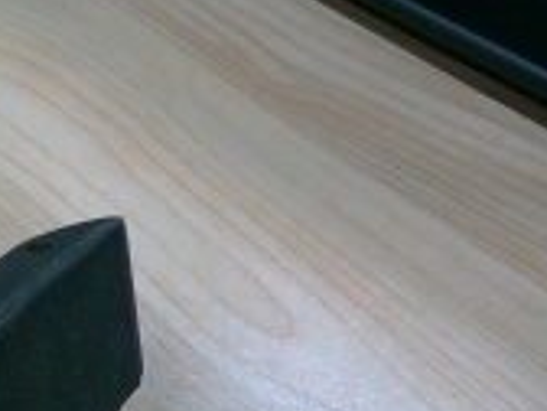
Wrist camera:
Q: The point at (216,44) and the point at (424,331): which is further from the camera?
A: The point at (216,44)
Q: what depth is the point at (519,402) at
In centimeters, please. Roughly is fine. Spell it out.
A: Eighteen centimetres
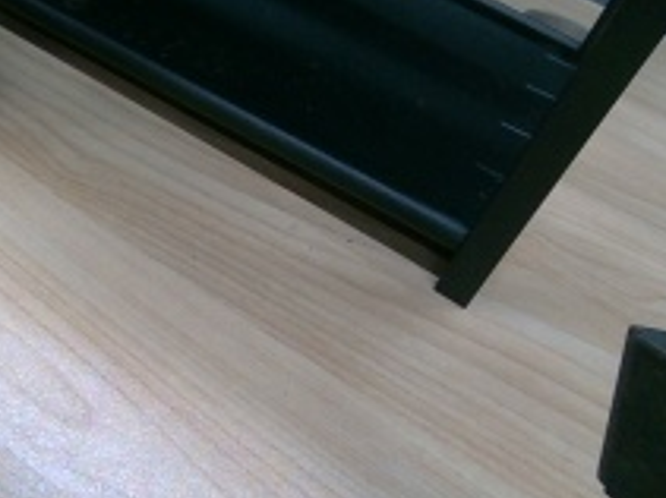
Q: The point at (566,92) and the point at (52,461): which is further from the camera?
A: The point at (566,92)
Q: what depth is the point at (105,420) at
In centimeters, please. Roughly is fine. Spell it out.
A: Eighteen centimetres
